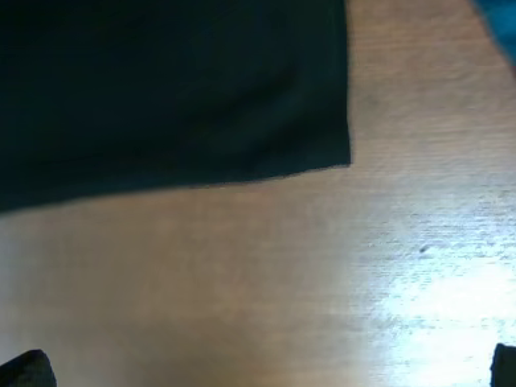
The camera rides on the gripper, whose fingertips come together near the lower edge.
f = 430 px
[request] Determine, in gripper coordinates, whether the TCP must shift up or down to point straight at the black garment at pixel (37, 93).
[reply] up
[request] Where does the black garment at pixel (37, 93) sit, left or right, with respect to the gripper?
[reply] left
